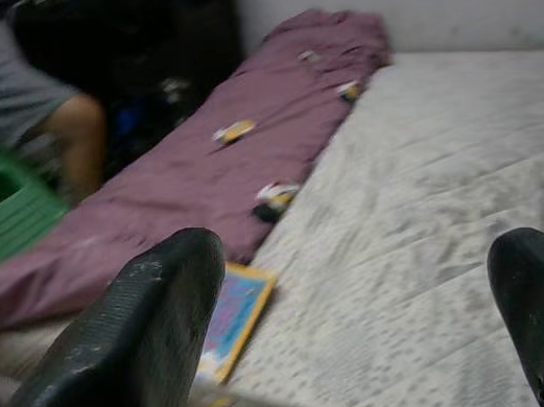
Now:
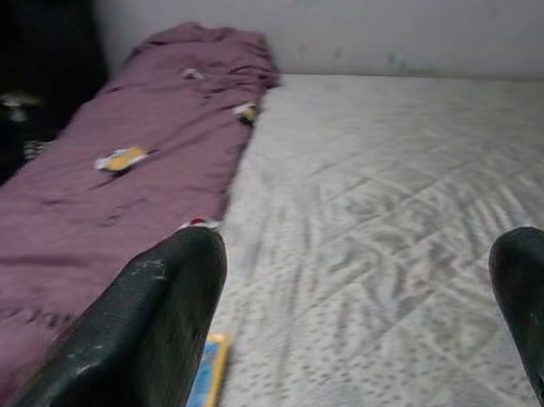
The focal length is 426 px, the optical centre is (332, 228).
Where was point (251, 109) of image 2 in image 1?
[354, 86]
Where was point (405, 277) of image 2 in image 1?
[456, 248]
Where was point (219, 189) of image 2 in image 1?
[307, 158]
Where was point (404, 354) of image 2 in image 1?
[430, 315]
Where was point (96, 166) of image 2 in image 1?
[215, 136]
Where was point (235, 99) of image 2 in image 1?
[342, 78]
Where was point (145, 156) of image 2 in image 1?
[253, 128]
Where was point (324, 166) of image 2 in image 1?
[410, 141]
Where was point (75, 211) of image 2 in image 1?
[192, 171]
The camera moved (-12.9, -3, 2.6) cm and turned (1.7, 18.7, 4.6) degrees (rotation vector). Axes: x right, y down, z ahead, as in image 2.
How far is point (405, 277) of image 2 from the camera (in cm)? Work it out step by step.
Same point in image 1: (456, 248)
Lens distortion: small
With the camera's turn undone = (456, 248) rotated by (-1.7, -18.7, -4.6) degrees = (315, 256)
Parallax in x = 315 - 405 = -90 px
Pixels from centre = 315 - 332 = -17 px
Depth = (focal length * move right - pixels from centre * move ahead) / parallax = (426 * (-12.9) - (-17) * 2.6) / (-90) = (-5495.4 - (-44.2)) / (-90) = -5451.2 / (-90) = 60.6 cm
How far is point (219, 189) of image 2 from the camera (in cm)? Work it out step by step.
Same point in image 1: (307, 158)
Lens distortion: small
With the camera's turn undone = (307, 158) rotated by (-1.7, -18.7, -4.6) degrees = (154, 174)
Parallax in x = 154 - 219 = -65 px
Pixels from centre = 154 - 332 = -178 px
Depth = (focal length * move right - pixels from centre * move ahead) / parallax = (426 * (-12.9) - (-178) * 2.6) / (-65) = (-5495.4 - (-462.8)) / (-65) = -5032.6 / (-65) = 77.4 cm
